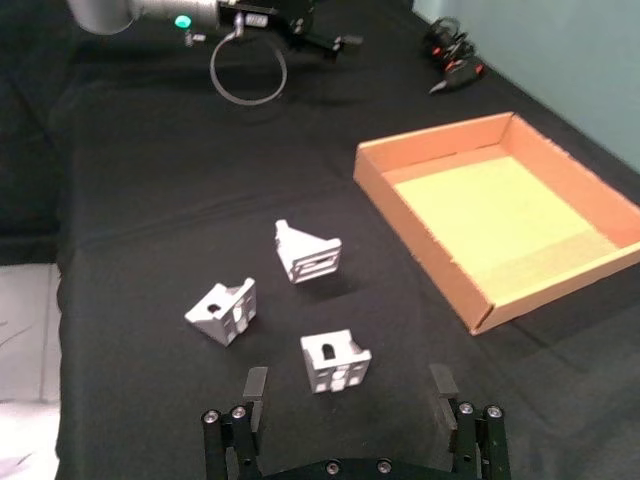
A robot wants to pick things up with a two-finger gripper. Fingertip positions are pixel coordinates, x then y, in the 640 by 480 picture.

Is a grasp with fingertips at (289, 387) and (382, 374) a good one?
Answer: Yes

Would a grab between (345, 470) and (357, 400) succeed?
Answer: No

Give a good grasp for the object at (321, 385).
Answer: [[300, 379], [373, 381]]

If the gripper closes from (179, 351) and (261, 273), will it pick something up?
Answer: Yes

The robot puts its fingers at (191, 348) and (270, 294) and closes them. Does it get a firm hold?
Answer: Yes

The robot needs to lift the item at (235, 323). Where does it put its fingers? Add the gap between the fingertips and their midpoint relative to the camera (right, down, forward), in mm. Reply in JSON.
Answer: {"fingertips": [[179, 298], [274, 331]], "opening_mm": 74, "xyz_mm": [-66, 53, 280]}

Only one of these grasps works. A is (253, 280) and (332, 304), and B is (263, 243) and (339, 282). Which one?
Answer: B

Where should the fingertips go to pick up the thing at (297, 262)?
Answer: [[266, 252], [341, 273]]

